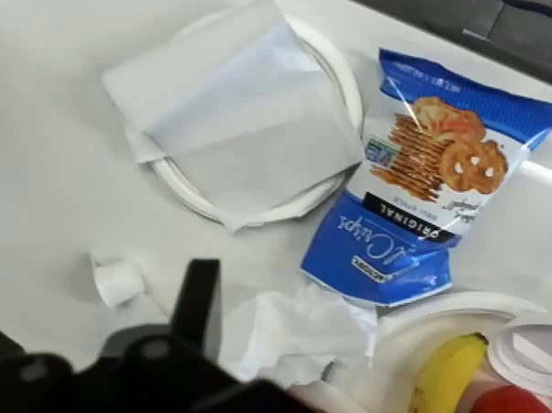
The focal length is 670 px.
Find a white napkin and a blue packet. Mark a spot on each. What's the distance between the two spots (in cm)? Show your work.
White napkin: at (243, 117), depth ≈ 45.8 cm
Blue packet: at (422, 171), depth ≈ 44.4 cm
Difference in the image plane ≈ 12.5 cm
Depth difference = 45.8 - 44.4 = 1.4 cm
Total distance = sqrt(difference in the image plane^2 + depth difference^2) = sqrt(12.5^2 + 1.4^2) = 12.6 cm
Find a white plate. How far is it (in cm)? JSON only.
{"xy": [347, 74], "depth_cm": 45.8}
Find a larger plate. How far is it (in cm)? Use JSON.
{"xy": [463, 303], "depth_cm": 50.7}
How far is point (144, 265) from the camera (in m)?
0.516
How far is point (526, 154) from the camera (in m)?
0.438
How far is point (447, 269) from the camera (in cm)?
48.2
